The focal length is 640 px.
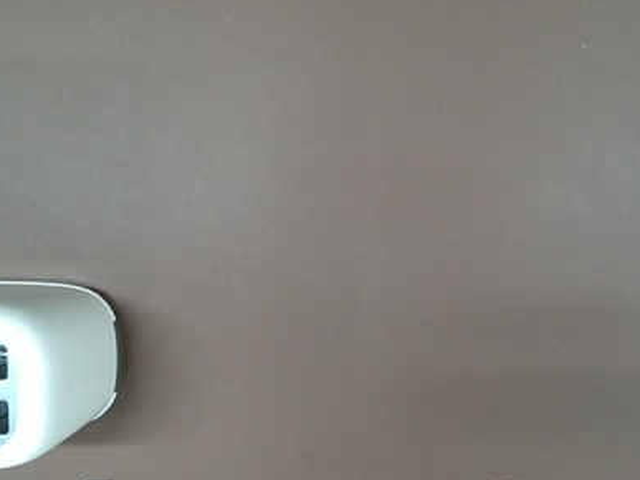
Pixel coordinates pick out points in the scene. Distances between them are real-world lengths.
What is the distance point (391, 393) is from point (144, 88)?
38.1 cm

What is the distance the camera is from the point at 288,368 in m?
0.632

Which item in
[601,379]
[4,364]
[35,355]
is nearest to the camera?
[35,355]

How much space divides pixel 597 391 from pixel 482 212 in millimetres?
216

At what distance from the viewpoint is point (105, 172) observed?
633 mm

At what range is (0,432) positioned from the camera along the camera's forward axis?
494 mm

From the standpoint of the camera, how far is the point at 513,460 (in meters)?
0.628

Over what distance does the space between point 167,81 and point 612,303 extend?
1.600 feet

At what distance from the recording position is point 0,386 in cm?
48.6

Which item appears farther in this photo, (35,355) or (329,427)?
(329,427)

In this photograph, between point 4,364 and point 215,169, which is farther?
point 215,169

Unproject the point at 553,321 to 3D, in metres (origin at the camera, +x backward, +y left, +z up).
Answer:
(-0.626, -0.233, -0.082)

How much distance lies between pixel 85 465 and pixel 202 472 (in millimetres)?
118

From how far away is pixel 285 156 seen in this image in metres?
0.630

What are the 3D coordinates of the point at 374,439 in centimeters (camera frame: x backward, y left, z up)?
(-63.1, -5.5, -20.0)

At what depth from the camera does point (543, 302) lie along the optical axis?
0.626 m

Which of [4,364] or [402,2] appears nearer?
[4,364]

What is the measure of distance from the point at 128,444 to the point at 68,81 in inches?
14.13

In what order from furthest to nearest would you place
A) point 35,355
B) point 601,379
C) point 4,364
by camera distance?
point 601,379 > point 4,364 > point 35,355

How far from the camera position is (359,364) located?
630 millimetres

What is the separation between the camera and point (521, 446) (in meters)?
0.628

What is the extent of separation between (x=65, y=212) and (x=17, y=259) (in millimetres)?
66

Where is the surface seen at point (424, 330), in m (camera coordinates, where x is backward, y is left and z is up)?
(-0.629, -0.104, -0.090)
